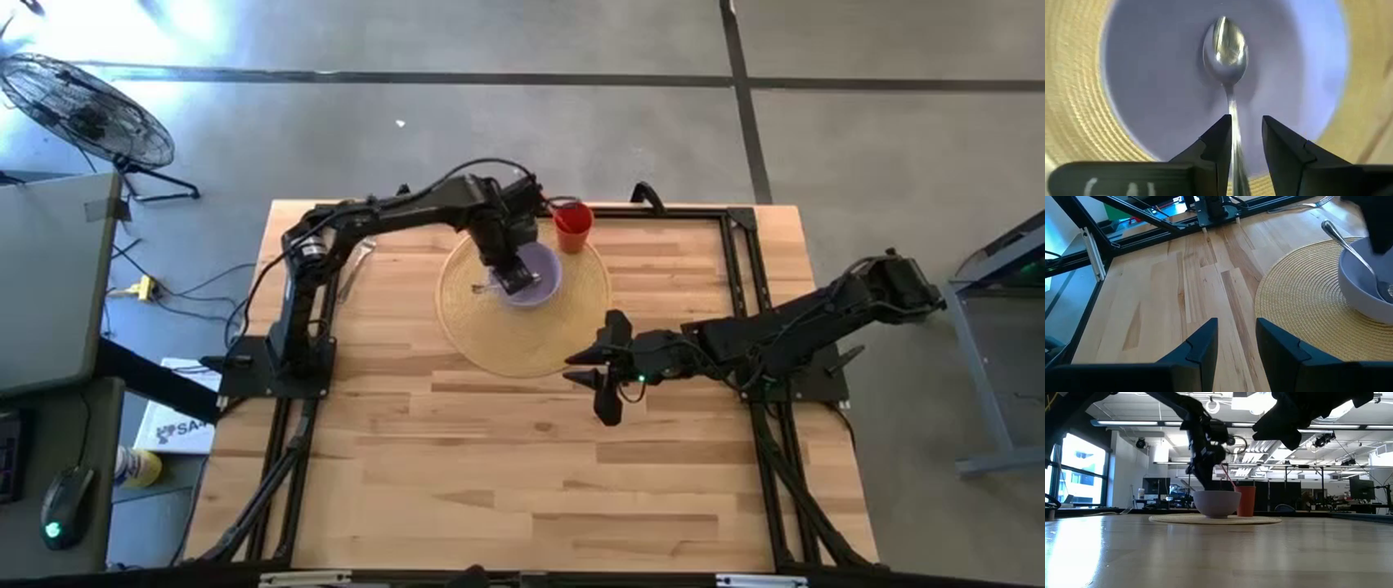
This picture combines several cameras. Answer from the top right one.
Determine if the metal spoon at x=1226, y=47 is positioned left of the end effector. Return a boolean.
true
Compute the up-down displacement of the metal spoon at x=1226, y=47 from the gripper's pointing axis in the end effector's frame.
Moving 3.4 centimetres up aligns it.
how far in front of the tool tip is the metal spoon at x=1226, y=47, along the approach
8.9 centimetres from the fingertips.
